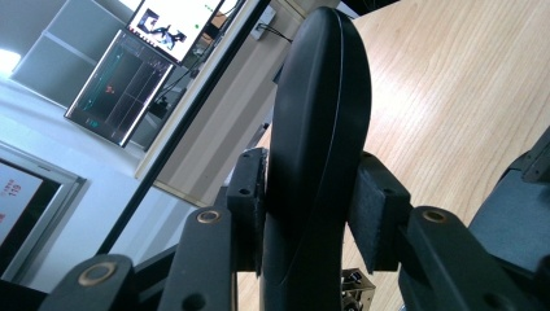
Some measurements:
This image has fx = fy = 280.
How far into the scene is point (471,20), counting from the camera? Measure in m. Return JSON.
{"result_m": 0.281}
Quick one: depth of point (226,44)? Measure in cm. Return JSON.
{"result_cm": 126.0}
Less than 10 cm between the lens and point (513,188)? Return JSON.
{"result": false}
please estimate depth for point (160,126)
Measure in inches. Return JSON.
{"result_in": 65.6}
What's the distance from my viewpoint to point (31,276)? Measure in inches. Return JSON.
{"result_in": 51.4}
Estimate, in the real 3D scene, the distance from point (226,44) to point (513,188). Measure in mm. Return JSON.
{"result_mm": 1264}
